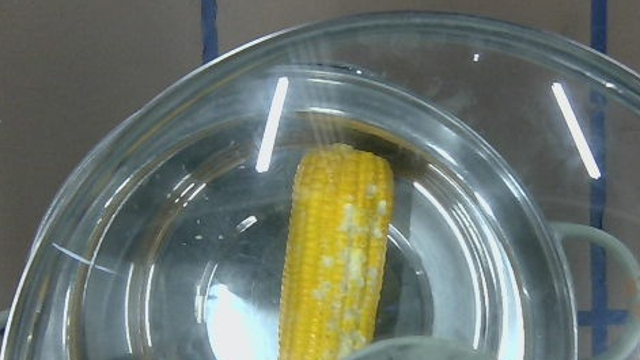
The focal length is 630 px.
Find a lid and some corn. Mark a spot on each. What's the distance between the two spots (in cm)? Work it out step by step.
Lid: at (173, 347), depth ≈ 27.6 cm
Corn: at (341, 186), depth ≈ 29.8 cm
Difference across the image ≈ 10.2 cm
Depth difference = 29.8 − 27.6 = 2.2 cm
Distance = √(difference across the image² + depth difference²) = √(10.2² + 2.2²) = 10.4 cm
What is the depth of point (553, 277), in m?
0.275
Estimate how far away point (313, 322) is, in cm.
30.4
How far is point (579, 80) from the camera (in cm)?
18.8
